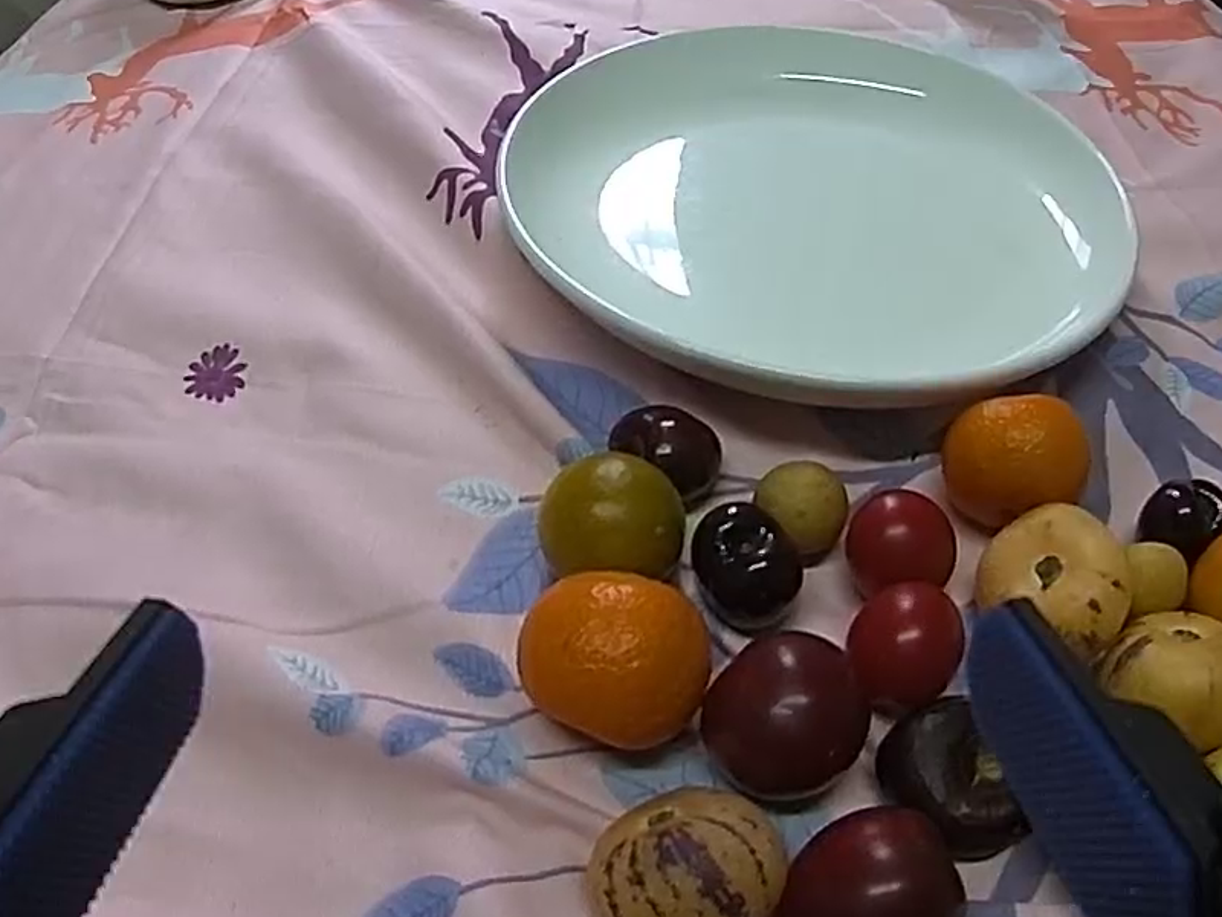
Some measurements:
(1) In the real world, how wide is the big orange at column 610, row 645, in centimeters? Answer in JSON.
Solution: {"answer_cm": 4.4}
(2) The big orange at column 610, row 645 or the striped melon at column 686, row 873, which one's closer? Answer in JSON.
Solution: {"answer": "striped melon"}
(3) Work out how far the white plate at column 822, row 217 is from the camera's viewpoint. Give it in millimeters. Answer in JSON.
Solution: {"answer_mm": 376}
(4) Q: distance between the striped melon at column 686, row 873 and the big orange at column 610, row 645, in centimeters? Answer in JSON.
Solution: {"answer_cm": 5.6}
